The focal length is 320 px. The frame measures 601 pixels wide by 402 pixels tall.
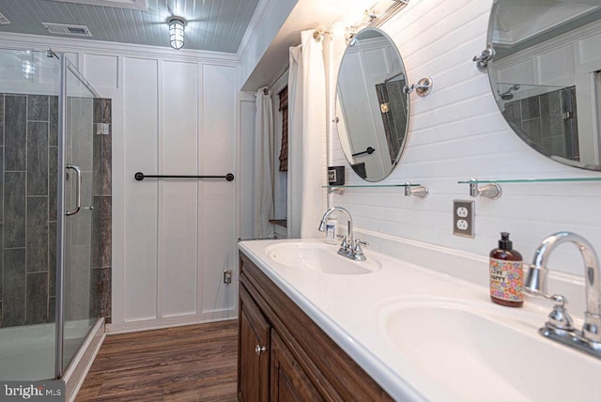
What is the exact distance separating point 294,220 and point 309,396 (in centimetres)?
128

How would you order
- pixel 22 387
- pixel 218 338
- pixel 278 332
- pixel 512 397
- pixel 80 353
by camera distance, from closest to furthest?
pixel 512 397 < pixel 278 332 < pixel 22 387 < pixel 80 353 < pixel 218 338

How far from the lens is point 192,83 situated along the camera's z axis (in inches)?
111

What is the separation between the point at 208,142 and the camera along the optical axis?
2867 millimetres

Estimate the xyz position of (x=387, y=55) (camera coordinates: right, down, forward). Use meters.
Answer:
(0.37, -0.61, 1.37)

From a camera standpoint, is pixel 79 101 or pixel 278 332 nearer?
pixel 278 332

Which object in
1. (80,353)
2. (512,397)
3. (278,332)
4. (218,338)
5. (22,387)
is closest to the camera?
(512,397)

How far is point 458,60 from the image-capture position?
101cm

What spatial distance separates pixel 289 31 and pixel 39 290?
2397 mm

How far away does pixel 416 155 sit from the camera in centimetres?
121

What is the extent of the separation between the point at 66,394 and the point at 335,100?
2.15 m

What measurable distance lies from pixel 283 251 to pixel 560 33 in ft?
4.05

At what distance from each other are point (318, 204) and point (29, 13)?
2.31 m

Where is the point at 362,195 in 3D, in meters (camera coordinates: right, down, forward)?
(0.30, -0.03, 1.58)

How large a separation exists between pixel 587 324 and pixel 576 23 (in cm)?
62

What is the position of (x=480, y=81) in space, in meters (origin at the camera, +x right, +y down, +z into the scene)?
(0.52, -0.35, 0.94)

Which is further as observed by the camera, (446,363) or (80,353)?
(80,353)

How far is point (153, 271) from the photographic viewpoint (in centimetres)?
274

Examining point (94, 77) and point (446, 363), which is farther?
point (94, 77)

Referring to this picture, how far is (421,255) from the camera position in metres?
1.15

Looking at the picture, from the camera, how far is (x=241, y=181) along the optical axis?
9.71 feet

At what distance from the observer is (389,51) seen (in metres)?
1.35

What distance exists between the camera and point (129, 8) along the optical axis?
2.12 meters
